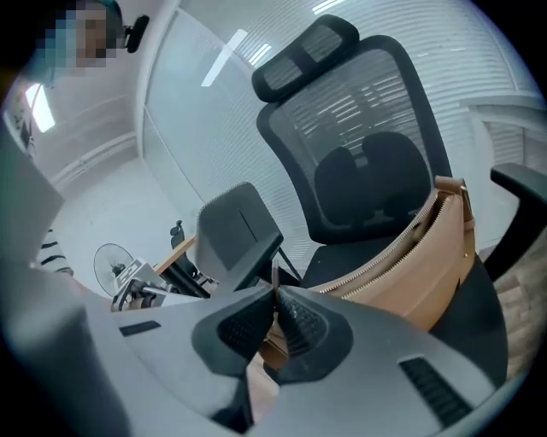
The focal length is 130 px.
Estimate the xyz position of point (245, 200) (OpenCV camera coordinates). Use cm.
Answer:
(-12.3, -8.1, 52.3)

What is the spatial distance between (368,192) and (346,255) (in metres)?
0.201

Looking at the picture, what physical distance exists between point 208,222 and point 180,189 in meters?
1.345

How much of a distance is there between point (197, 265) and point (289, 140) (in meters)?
0.546

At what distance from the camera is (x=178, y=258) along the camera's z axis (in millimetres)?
516

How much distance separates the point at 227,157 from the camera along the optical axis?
0.738 metres

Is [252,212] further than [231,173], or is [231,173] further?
[231,173]

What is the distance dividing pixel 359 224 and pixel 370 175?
6.01 inches

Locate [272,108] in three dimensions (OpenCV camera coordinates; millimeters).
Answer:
(-12, -391, 372)

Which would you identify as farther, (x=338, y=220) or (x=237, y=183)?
(x=237, y=183)

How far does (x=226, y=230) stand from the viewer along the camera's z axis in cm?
43.9

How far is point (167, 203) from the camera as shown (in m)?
1.824

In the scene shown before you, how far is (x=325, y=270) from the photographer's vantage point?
14.32 inches

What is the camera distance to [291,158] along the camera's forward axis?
0.402 meters

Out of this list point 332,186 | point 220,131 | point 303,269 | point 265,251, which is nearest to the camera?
point 265,251

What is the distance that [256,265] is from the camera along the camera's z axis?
0.286 metres

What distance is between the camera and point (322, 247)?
467 mm
